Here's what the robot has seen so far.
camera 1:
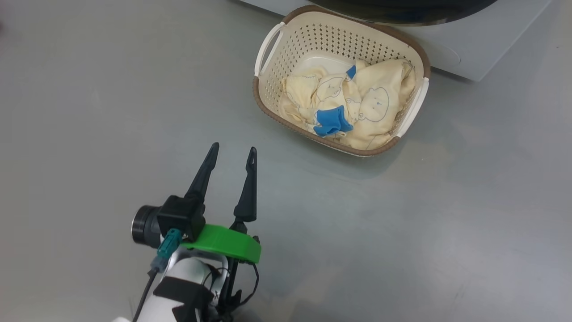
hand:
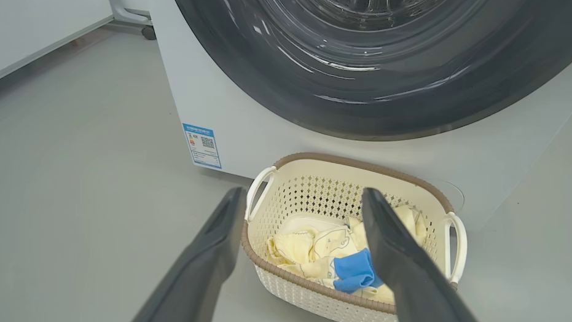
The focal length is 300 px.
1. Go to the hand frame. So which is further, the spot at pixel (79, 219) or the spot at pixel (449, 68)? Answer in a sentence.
Out of the spot at pixel (79, 219) and the spot at pixel (449, 68), the one further from the camera is the spot at pixel (79, 219).
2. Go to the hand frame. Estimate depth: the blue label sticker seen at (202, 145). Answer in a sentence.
From where the picture was taken, the blue label sticker seen at (202, 145) is about 61.0 centimetres away.
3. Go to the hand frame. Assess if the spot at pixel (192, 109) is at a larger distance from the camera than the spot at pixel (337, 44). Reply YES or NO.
YES
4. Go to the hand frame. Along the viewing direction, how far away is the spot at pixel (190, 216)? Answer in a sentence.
The estimated depth of the spot at pixel (190, 216) from the camera is 59.8 centimetres.
